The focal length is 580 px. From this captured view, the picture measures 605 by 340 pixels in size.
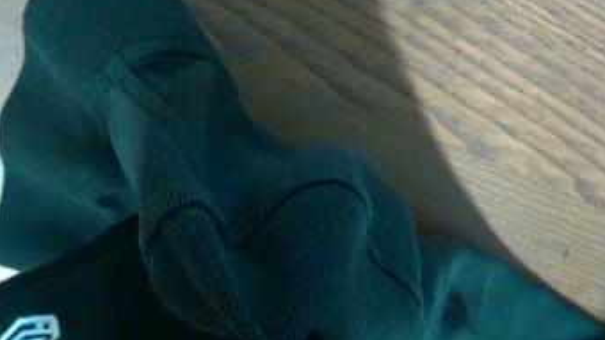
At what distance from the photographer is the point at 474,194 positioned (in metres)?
0.367

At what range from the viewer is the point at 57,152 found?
0.914 ft

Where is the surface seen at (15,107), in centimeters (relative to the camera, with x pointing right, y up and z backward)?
(-14.8, 3.2, -29.1)

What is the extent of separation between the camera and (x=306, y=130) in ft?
1.117

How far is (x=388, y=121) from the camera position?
0.349 metres

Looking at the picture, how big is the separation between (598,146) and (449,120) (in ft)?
0.348

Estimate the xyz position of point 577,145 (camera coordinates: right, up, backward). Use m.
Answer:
(0.177, 0.016, -0.376)

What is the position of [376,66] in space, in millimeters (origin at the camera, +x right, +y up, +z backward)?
(43, 61, -343)

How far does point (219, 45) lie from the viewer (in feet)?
1.063

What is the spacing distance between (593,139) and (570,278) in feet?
0.304

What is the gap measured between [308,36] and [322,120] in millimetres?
49

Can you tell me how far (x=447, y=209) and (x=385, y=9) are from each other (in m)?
0.128

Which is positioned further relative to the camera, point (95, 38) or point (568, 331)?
point (568, 331)

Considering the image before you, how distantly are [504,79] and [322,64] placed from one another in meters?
0.116

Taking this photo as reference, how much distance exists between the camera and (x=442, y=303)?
340 millimetres

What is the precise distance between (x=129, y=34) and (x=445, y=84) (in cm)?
19.4

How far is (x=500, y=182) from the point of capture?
1.212ft

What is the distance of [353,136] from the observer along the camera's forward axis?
0.346 m

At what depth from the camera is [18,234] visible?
0.990ft
